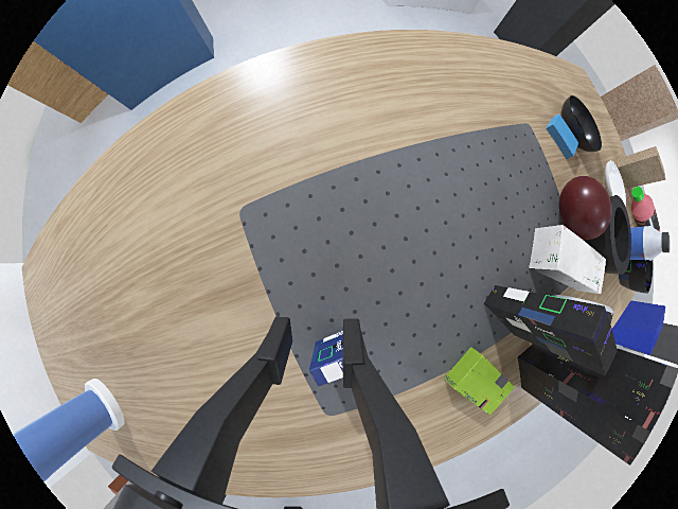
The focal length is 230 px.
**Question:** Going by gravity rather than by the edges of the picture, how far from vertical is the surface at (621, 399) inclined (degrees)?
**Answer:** 0

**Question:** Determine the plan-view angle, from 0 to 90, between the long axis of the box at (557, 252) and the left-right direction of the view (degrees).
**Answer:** 16

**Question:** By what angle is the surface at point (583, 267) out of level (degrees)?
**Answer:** 0

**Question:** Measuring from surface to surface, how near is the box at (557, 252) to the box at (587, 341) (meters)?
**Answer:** 0.043

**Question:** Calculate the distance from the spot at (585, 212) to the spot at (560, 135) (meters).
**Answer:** 0.124

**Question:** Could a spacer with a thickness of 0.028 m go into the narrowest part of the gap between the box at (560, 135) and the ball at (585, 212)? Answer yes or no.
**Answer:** Yes.

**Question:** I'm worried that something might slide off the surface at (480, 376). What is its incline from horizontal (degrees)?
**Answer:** 0

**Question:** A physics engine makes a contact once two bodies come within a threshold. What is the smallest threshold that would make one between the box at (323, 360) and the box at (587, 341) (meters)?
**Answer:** 0.127

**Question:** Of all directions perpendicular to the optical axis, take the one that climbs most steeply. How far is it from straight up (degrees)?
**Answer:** 89

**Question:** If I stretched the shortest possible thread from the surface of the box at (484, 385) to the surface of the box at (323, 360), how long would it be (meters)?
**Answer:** 0.099

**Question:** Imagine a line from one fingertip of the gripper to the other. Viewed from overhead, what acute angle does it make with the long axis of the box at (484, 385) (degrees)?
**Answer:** 41

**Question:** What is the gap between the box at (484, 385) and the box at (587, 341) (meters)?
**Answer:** 0.039

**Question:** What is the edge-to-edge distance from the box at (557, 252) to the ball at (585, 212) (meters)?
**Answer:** 0.006

